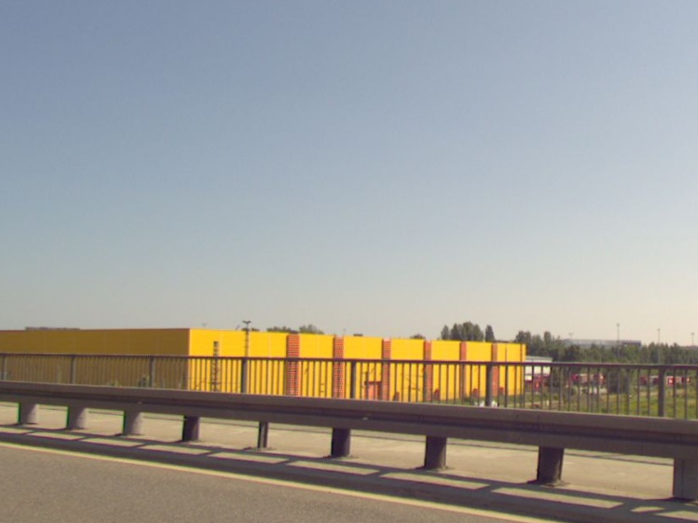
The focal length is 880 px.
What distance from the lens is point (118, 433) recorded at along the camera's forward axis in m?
13.8

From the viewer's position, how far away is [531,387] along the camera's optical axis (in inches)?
426

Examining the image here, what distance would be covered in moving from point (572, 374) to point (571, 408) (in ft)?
1.38

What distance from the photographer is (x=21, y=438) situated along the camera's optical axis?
43.2 feet

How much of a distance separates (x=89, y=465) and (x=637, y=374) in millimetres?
6509

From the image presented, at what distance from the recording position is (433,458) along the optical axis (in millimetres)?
10021

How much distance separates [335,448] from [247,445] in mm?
1217

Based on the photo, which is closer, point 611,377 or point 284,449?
point 611,377

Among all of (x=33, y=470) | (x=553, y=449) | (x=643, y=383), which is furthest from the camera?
(x=33, y=470)

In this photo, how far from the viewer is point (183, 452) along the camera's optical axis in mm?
11039

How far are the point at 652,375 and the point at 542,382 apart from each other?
151 centimetres

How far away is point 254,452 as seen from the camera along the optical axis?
10.8 metres

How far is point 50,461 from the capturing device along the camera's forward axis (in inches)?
445

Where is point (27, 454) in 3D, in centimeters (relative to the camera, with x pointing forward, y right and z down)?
(1202, -414, 247)

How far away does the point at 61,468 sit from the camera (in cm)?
1062

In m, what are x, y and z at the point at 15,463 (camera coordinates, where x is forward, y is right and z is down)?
(11.19, -3.99, 2.40)

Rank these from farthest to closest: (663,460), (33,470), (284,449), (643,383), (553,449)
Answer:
1. (284,449)
2. (33,470)
3. (643,383)
4. (553,449)
5. (663,460)

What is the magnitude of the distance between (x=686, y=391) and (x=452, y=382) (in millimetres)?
3356

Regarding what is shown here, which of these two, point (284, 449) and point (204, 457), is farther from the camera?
point (284, 449)

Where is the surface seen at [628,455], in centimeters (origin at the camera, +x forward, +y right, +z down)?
(670, 221, 149)

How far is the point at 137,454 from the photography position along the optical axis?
11174 millimetres

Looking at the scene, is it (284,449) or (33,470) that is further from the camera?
(284,449)

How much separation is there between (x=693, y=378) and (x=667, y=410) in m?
0.50
